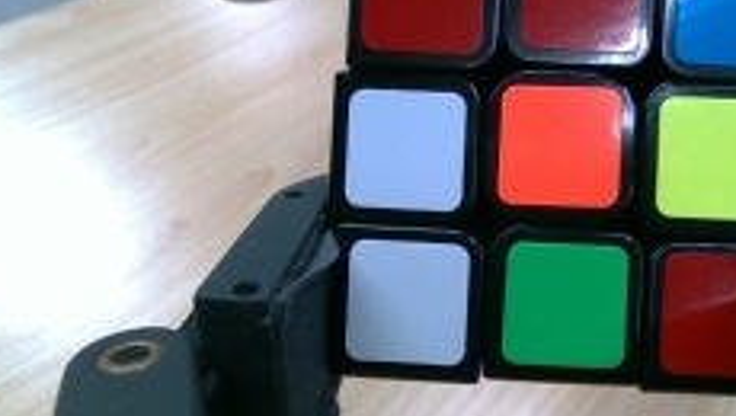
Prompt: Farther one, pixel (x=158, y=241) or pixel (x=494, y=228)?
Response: pixel (x=158, y=241)

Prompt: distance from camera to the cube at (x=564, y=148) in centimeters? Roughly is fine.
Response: 8

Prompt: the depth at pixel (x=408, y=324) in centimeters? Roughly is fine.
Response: 9

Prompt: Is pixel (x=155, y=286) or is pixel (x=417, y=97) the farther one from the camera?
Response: pixel (x=155, y=286)

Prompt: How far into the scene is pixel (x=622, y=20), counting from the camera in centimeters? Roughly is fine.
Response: 8

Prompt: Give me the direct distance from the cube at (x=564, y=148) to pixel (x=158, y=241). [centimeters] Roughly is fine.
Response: 22

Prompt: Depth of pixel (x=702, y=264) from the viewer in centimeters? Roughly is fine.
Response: 8

